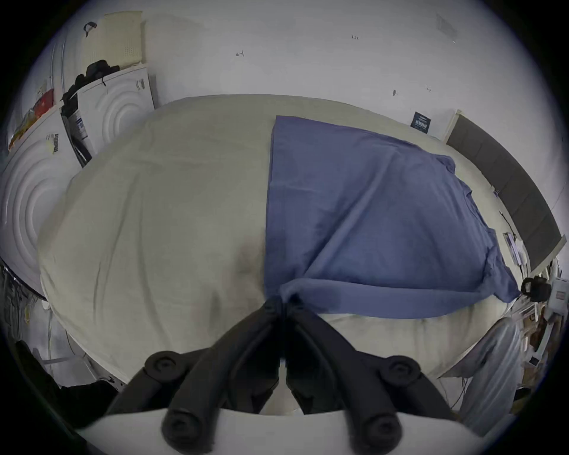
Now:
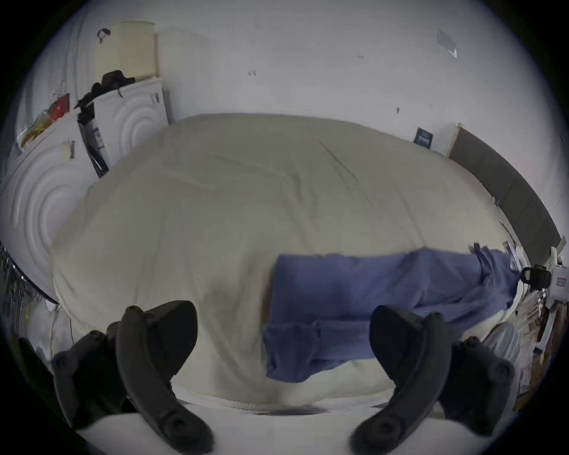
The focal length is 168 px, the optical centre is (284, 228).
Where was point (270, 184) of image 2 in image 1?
[246, 157]
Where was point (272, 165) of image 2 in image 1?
[251, 139]
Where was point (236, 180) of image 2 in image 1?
[209, 155]
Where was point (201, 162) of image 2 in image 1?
[176, 141]
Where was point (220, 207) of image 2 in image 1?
[186, 184]
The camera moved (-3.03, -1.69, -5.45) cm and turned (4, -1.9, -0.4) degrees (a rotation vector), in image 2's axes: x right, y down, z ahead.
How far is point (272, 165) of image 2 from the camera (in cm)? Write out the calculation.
Same point in image 1: (251, 139)
Lens distortion: too large to triangulate
Estimated depth ≈ 42.3 cm
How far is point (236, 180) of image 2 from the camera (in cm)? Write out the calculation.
Same point in image 1: (209, 155)
Lens distortion: too large to triangulate
Estimated depth ≈ 36.8 cm
